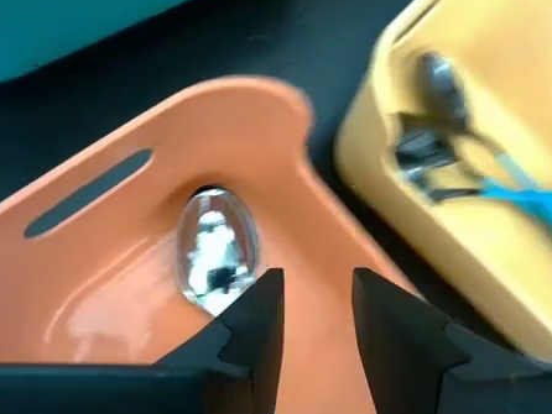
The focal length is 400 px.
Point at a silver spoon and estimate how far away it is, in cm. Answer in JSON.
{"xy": [214, 250], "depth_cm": 17.1}
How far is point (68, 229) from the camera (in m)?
0.14
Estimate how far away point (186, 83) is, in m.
0.22
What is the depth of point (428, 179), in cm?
22.5
